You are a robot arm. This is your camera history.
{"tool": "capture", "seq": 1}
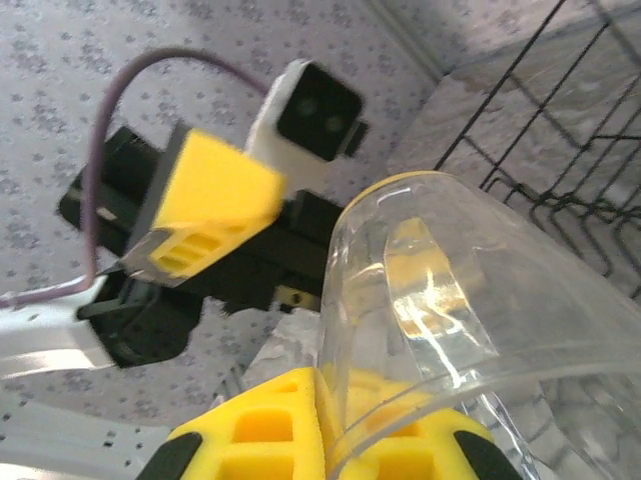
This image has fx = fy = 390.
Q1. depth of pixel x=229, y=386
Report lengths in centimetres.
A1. 73.5 cm

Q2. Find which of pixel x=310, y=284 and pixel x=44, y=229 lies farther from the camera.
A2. Pixel x=44, y=229

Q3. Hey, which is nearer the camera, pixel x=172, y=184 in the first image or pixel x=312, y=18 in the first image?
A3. Pixel x=172, y=184 in the first image

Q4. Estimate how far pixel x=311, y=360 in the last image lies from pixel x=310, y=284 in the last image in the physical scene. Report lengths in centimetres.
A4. 39.2 cm

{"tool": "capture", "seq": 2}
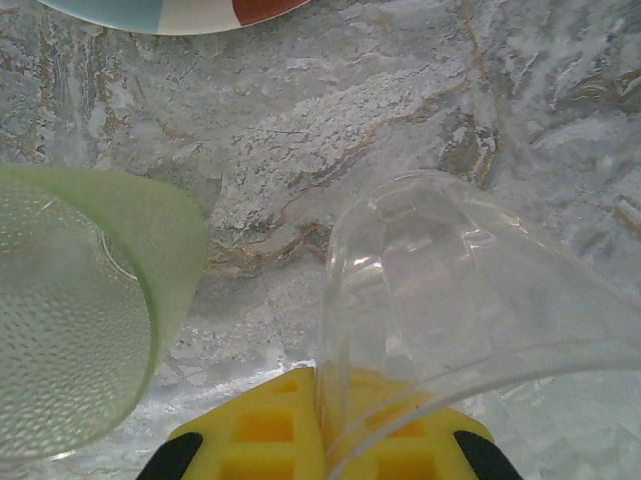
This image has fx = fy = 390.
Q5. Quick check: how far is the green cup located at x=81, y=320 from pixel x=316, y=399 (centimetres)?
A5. 12.8 cm

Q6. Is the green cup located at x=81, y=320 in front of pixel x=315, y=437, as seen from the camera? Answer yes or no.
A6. No

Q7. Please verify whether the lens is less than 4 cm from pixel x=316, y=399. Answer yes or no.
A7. No

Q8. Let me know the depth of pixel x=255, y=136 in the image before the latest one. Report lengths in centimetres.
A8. 20.6 cm

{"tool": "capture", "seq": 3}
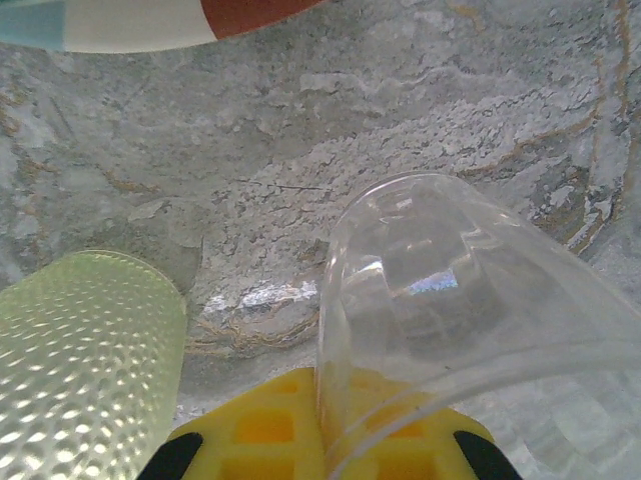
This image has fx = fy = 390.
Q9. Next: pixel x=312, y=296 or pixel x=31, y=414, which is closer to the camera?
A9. Pixel x=31, y=414

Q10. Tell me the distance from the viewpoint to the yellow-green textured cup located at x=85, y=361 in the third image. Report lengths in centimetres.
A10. 9.7 cm

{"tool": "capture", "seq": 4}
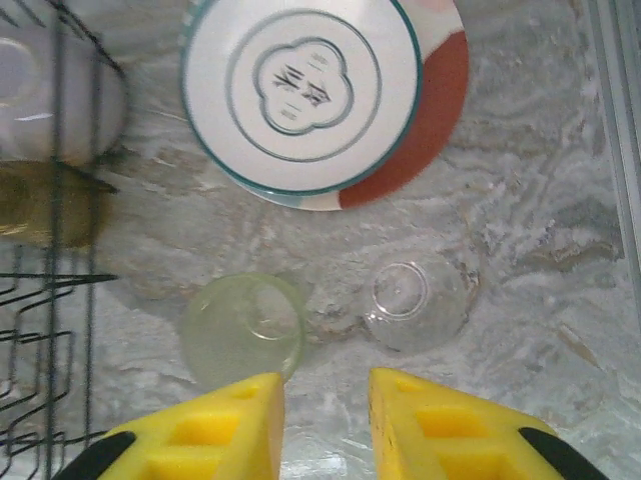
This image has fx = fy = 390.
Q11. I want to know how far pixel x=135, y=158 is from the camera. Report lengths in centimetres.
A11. 36.9 cm

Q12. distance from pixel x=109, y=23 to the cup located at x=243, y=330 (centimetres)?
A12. 33.6 cm

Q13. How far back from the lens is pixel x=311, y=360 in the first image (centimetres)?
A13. 58.2 cm

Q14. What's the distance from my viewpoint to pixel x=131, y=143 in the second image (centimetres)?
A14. 19.7 cm

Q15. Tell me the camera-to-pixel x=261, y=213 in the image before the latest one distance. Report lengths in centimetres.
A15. 13.5 cm

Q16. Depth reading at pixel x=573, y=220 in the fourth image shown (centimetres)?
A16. 34.9 cm

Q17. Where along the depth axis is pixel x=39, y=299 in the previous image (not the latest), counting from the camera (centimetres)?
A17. 11.0 cm

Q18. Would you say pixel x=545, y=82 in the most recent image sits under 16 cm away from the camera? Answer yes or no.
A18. No

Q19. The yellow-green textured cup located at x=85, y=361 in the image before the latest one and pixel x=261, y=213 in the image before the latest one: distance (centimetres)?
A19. 6.7 cm

